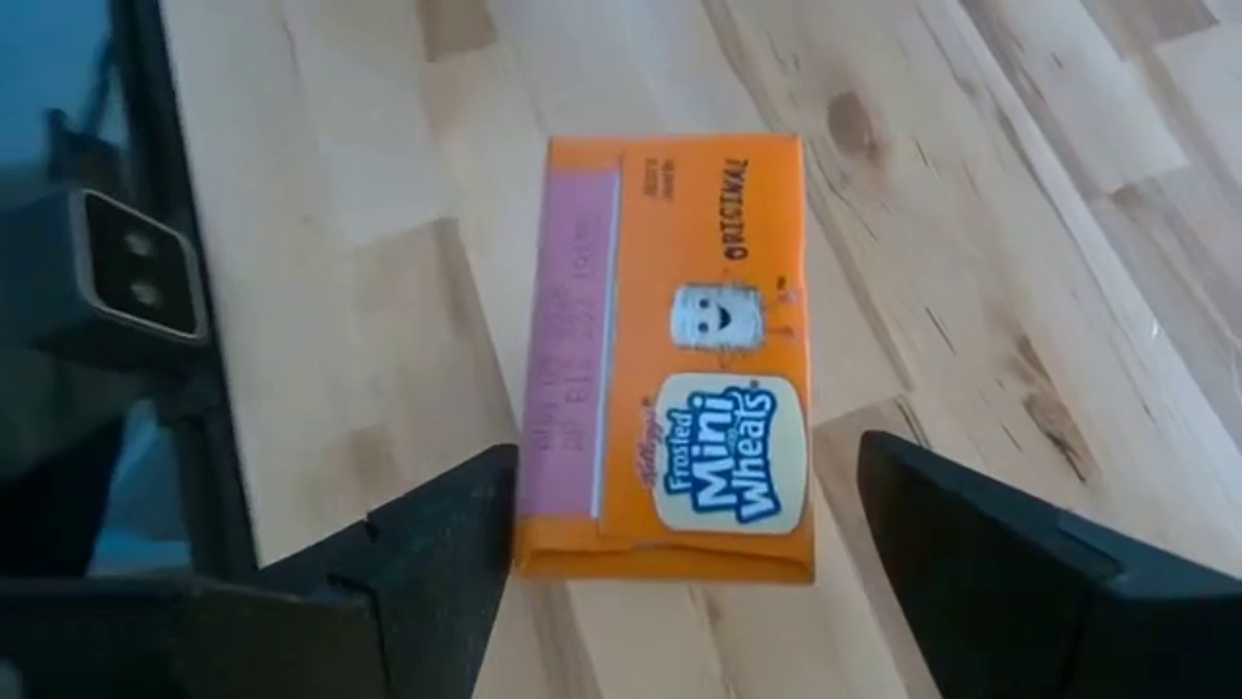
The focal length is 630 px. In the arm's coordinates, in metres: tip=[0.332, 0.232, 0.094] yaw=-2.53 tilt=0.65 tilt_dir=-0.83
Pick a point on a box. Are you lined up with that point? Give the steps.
Box: pixel (670, 360)
Spot straight below the gripper: (692, 456)
Offset right in the image ≈ -0.003 m
Offset up in the image ≈ 0.012 m
Image right, in the arm's axes = (cos(yaw), sin(yaw)) = (cos(-2.53), sin(-2.53)) = (-0.819, -0.574)
Image up, in the arm's axes = (-sin(yaw), cos(yaw)) = (0.574, -0.819)
Move = offset right * image right + offset up * image up = -0.003 * (-0.819, -0.574) + 0.012 * (0.574, -0.819) = (0.009, -0.008) m
Target = tip + move = (0.332, 0.232) + (0.009, -0.008) = (0.341, 0.224) m
Length of the move = sqrt(0.009^2 + (-0.008)^2) = 0.012 m
Lined up (within 0.02 m)? 0.012 < 0.02, so yes
